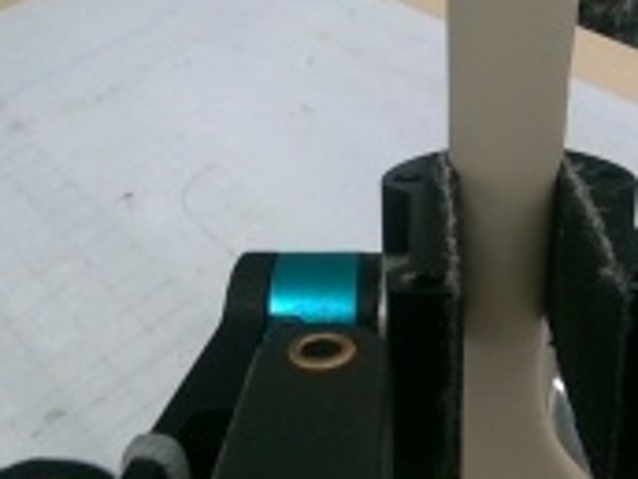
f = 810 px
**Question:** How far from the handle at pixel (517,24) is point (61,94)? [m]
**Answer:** 0.529 meters

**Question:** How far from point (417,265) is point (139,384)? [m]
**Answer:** 0.314 meters

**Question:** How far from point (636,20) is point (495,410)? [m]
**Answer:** 1.711 meters

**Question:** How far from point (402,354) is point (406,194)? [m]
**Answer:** 0.025 meters

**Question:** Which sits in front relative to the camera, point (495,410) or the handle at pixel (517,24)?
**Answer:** The handle at pixel (517,24)

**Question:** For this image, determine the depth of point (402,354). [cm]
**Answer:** 7.7 centimeters

